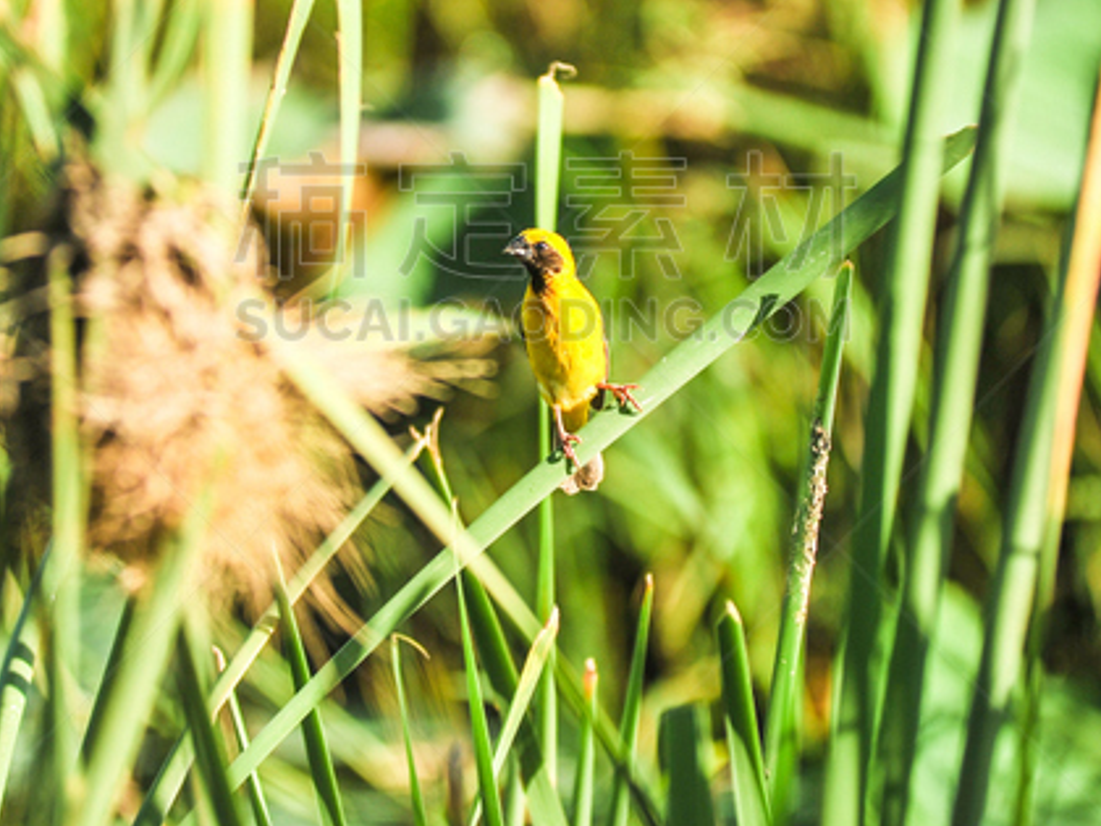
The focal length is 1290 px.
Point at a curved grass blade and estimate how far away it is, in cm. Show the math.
Pixel: (593, 436)
Edge pixels: (231, 767), (965, 132)
Size in pixels = √((965 − 231)² + (767 − 132)²) = 971 px
True size ≈ 46.6 cm
Distance from the camera = focal length × true size ÷ size in pixels = 1290 × 46.6 ÷ 971 = 61.9 cm
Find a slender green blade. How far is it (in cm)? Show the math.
Pixel: (806, 528)
Edge pixels: (774, 759), (848, 266)
Size in pixels = √((848 − 774)² + (759 − 266)²) = 499 px
True size ≈ 23.7 cm
Distance from the camera = focal length × true size ÷ size in pixels = 1290 × 23.7 ÷ 499 = 61.3 cm
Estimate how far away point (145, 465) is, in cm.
54.9
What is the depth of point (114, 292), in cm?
56.2
